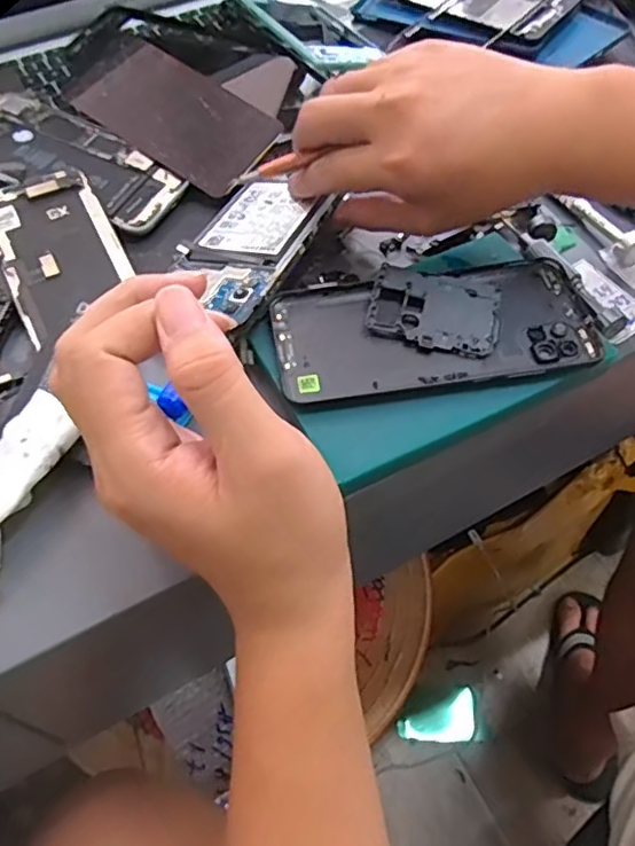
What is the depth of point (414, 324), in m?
0.331
